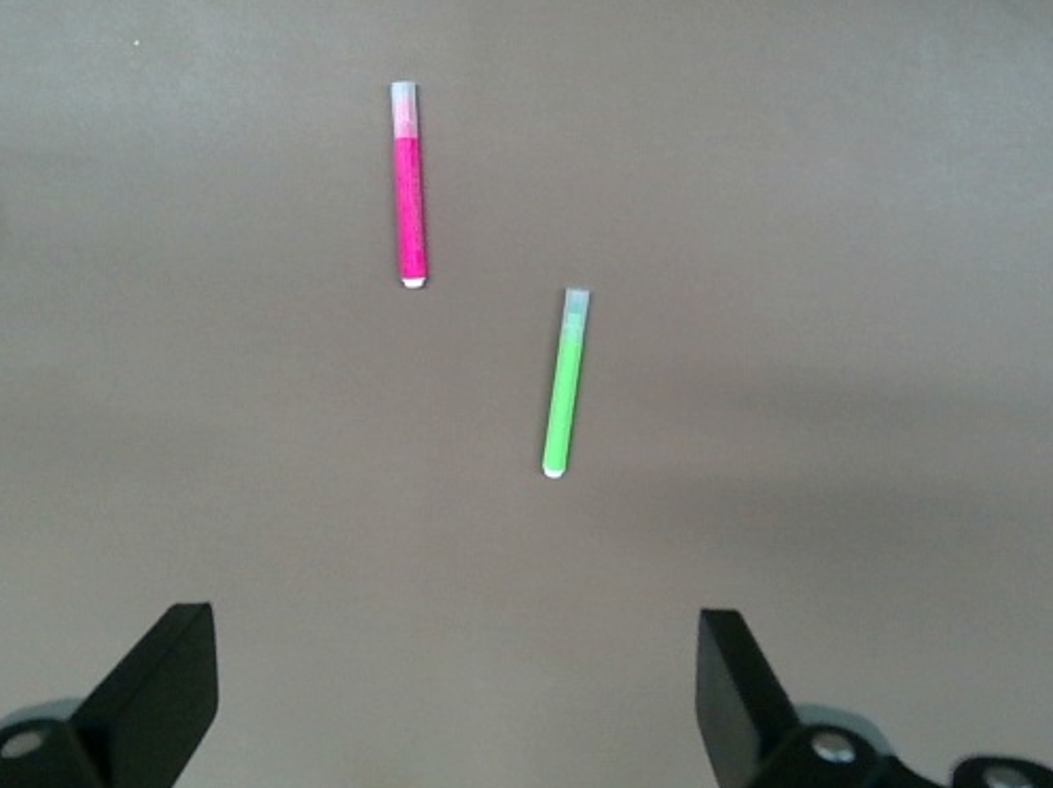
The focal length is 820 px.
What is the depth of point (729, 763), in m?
0.127
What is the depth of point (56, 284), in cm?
55.6
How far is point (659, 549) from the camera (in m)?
0.592
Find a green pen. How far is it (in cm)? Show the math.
Position in the image: (564, 382)
Edges: (552, 478), (578, 289)
Size in the image = sqrt((578 - 552)**2 + (478 - 289)**2) = 191 px
Actual size ~ 13.5 cm
Depth = focal length * actual size / size in the image = 820 * 13.5 / 191 = 58.0 cm
